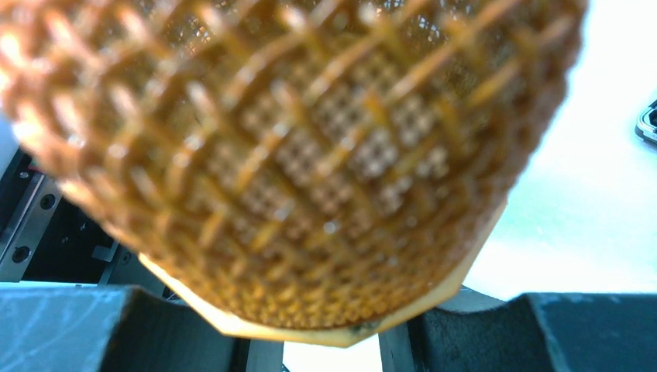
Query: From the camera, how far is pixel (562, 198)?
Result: Pixel (562, 198) sits about 35.5 cm away.
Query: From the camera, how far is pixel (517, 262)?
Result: Pixel (517, 262) sits about 36.0 cm away.
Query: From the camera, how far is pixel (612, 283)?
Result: Pixel (612, 283) sits about 31.2 cm away.
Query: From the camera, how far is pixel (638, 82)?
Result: Pixel (638, 82) sits about 34.7 cm away.
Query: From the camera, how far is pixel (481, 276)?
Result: Pixel (481, 276) sits about 37.5 cm away.
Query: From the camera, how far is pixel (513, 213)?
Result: Pixel (513, 213) sits about 37.6 cm away.
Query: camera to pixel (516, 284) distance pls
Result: Pixel (516, 284) sits about 35.4 cm away.
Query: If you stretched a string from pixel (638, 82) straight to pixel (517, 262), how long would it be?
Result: Roughly 22.5 cm in a straight line.
